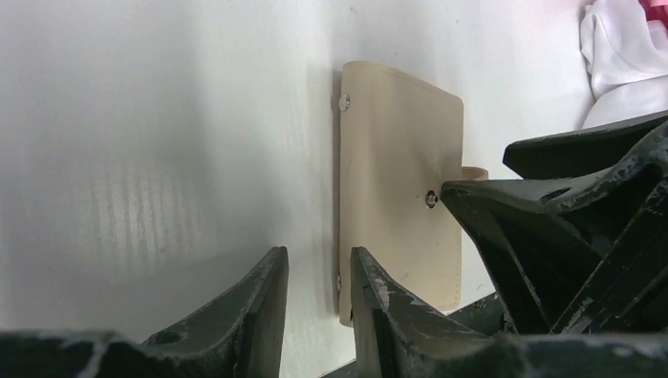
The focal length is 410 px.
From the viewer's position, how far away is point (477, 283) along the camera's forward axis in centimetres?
24.2

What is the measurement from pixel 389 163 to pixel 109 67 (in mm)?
103

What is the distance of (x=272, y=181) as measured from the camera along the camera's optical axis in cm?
15.0

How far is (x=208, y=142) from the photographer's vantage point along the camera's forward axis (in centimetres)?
13.4

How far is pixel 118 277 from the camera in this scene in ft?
0.373

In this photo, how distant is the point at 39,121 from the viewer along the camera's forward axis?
0.104m

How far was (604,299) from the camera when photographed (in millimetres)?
102

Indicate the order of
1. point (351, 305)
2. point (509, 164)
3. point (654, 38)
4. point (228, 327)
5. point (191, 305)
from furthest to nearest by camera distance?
point (654, 38) → point (509, 164) → point (351, 305) → point (191, 305) → point (228, 327)

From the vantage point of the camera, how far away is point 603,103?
0.367 metres

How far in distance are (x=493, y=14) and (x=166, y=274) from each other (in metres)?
0.252

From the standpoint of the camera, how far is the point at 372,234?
16.3 centimetres

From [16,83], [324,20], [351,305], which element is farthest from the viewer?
[324,20]

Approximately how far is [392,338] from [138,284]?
0.081 metres

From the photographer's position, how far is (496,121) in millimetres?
264

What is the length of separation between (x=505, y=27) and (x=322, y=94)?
174 mm

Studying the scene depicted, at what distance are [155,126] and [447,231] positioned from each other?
137 mm

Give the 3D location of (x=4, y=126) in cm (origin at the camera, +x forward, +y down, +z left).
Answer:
(9.9, -1.5, 8.1)

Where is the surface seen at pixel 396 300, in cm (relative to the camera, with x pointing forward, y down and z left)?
(9.4, 2.6, -1.4)

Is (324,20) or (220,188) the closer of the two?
(220,188)

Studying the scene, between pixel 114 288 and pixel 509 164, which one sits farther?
pixel 509 164

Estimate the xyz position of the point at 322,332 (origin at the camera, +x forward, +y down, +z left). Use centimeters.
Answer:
(16.1, 5.7, 0.5)
